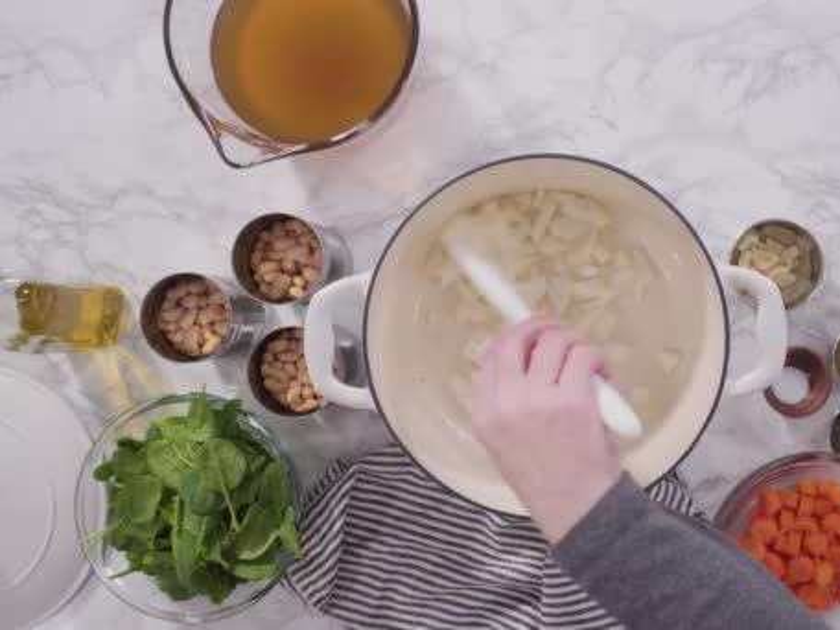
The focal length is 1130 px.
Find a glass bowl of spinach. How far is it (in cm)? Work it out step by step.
Position in the image: (188, 509)
Edge pixels: (131, 409), (244, 608)
Size in pixels = √((244 - 131)² + (608 - 409)²) = 229 px
Physical size ≈ 16.9 cm
Distance = focal length × physical size / size in pixels = 1130 × 16.9 / 229 = 83.4 cm
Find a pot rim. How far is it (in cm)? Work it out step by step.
Position in the image: (542, 157)
Edge pixels: (365, 312), (723, 297)
Size in pixels = √((723 - 365)² + (312 - 297)²) = 358 px
Physical size ≈ 24.8 cm
Distance = focal length × physical size / size in pixels = 1130 × 24.8 / 358 = 78.3 cm
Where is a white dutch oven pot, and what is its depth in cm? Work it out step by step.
Position in the image: (433, 339)
Edge pixels: (308, 350), (780, 299)
Size in pixels = √((780 - 308)² + (350 - 299)²) = 475 px
Physical size ≈ 34.8 cm
Distance = focal length × physical size / size in pixels = 1130 × 34.8 / 475 = 82.8 cm
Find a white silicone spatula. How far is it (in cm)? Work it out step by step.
Position in the image: (522, 312)
Edge pixels: (444, 229), (638, 435)
Size in pixels = √((638 - 444)² + (435 - 229)²) = 283 px
Physical size ≈ 20.4 cm
Distance = focal length × physical size / size in pixels = 1130 × 20.4 / 283 = 81.5 cm
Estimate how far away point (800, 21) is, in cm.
95.5
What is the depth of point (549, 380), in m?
0.723
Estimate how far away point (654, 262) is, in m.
0.876
